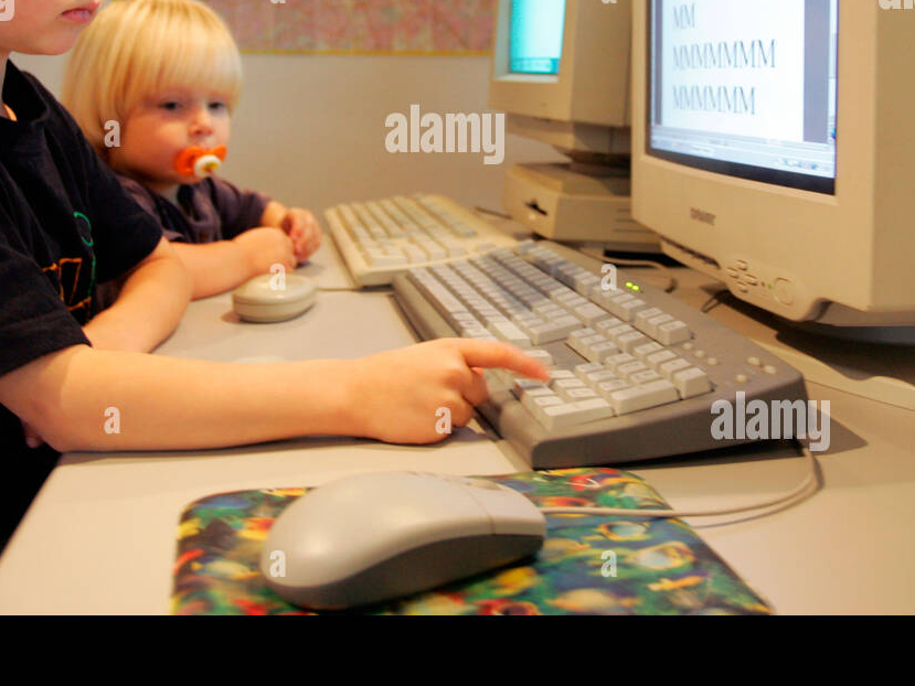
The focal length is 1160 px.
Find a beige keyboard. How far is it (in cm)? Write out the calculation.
Position in the image: (407, 235)
Endpoints: (334, 237), (515, 239)
Apparent size = √((515 − 334)² + (239 − 237)²) = 181 px
Actual size ≈ 17.5 cm
Depth = focal length × actual size ÷ apparent size = 1160 × 17.5 ÷ 181 = 112.2 cm
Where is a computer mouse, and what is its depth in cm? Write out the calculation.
Position in the image: (395, 536)
Endpoints: (259, 559), (541, 513)
Apparent size = √((541 − 259)² + (559 − 513)²) = 286 px
Actual size ≈ 12.3 cm
Depth = focal length × actual size ÷ apparent size = 1160 × 12.3 ÷ 286 = 49.9 cm
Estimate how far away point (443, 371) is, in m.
0.64
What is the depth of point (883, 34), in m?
0.65
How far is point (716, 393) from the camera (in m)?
0.62
